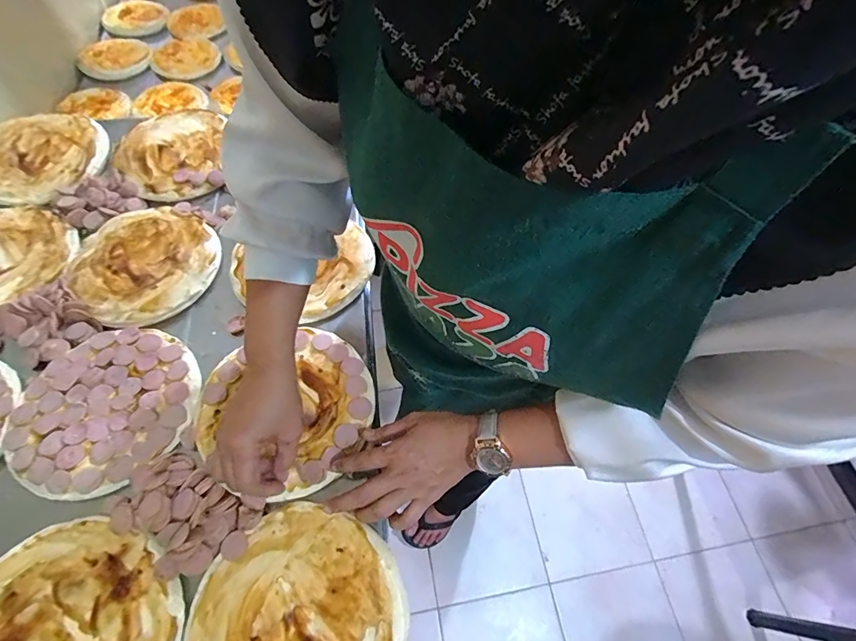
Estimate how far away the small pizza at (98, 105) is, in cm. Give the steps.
Opposite edges: (58, 103), (131, 108)
Real size: about 15.1 cm
Size in the image = sqrt((131 - 58)^2 + (108 - 103)^2) = 73 px
Focal length: about 410 px
Distance = focal length * real size / size in the image = 410 * 15.1 / 73 = 84.8 cm
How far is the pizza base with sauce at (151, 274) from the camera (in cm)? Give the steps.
Opposite edges: (66, 268), (220, 267)
Real size: about 21.8 cm
Size in the image = sqrt((220 - 66)^2 + (268 - 267)^2) = 154 px
Distance = focal length * real size / size in the image = 410 * 21.8 / 154 = 58.0 cm
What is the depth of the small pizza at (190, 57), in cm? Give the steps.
Opposite edges: (150, 61), (222, 58)
Real size: about 16.5 cm
Size in the image = sqrt((222 - 150)^2 + (61 - 58)^2) = 72 px
Distance = focal length * real size / size in the image = 410 * 16.5 / 72 = 94.0 cm
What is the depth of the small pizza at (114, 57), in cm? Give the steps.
Opposite edges: (76, 59), (150, 59)
Real size: about 16.7 cm
Size in the image = 150 - 76 = 74 px
Distance = focal length * real size / size in the image = 410 * 16.7 / 74 = 92.5 cm
